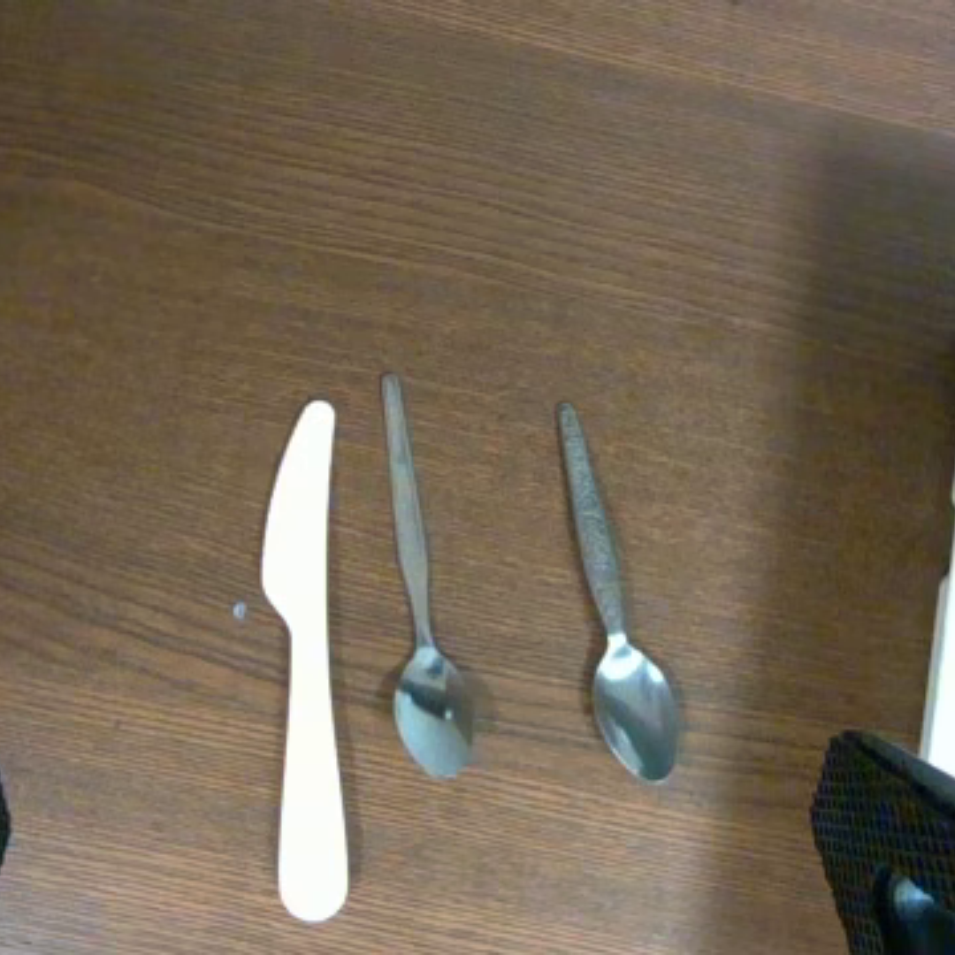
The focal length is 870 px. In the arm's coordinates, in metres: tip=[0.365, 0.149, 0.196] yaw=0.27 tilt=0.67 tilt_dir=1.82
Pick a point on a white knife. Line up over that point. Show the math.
White knife: pixel (293, 553)
Spot straight below the gripper: (400, 704)
Error right in the picture ≈ -0.039 m
Error up in the picture ≈ 0.051 m
Picture right, in the arm's axes = (cos(yaw), sin(yaw)) = (cos(0.27), sin(0.27)) = (0.964, 0.267)
Picture up, in the arm's axes = (-sin(yaw), cos(yaw)) = (-0.267, 0.964)
Move = error right × picture right + error up × picture up = -0.039 × (0.964, 0.267) + 0.051 × (-0.267, 0.964) = (-0.051, 0.039) m
Target = tip + move = (0.365, 0.149) + (-0.051, 0.039) = (0.314, 0.188) m
Length of the move = √((-0.051)² + 0.039²) = 0.064 m
Lined up already (within 0.02 m)? 0.064 ≥ 0.02, so no
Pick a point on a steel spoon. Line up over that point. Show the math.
Steel spoon: pixel (635, 701)
Spot straight below the gripper: (400, 704)
Error right in the picture ≈ 0.081 m
Error up in the picture ≈ 0.001 m
Picture right, in the arm's axes = (cos(yaw), sin(yaw)) = (cos(0.27), sin(0.27)) = (0.964, 0.267)
Picture up, in the arm's axes = (-sin(yaw), cos(yaw)) = (-0.267, 0.964)
Move = error right × picture right + error up × picture up = 0.081 × (0.964, 0.267) + 0.001 × (-0.267, 0.964) = (0.078, 0.023) m
Target = tip + move = (0.365, 0.149) + (0.078, 0.023) = (0.443, 0.172) m
Length of the move = √(0.078² + 0.023²) = 0.081 m
Lined up already (within 0.02 m)? 0.081 ≥ 0.02, so no
